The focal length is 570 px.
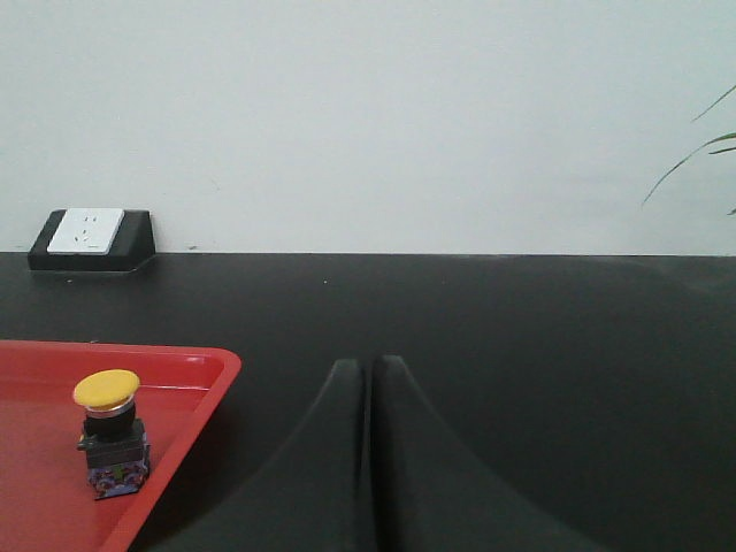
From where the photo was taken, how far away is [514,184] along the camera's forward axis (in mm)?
842

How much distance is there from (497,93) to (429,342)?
39.8 centimetres

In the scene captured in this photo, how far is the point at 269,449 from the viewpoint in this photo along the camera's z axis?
0.420 meters

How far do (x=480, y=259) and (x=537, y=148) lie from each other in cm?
17.9

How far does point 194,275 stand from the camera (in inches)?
31.35

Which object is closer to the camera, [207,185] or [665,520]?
[665,520]

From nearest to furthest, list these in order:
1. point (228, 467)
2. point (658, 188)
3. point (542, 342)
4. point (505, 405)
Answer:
point (228, 467) < point (505, 405) < point (542, 342) < point (658, 188)

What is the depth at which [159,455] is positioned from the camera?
1.367ft

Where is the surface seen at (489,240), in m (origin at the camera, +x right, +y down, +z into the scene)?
(0.190, -0.025, 0.871)

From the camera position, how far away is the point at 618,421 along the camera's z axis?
45.6 centimetres

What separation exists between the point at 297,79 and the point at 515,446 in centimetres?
58.5

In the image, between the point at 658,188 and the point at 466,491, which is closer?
the point at 466,491

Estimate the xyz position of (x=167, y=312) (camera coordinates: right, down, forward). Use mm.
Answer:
(-234, 65, 677)

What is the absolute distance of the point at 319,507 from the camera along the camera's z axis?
0.067 m

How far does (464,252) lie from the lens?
2.872 ft

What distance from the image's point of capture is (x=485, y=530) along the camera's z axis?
0.062 meters

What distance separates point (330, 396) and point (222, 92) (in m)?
0.790

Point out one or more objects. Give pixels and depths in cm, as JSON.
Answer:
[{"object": "tray", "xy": [197, 368], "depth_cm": 49.9}]
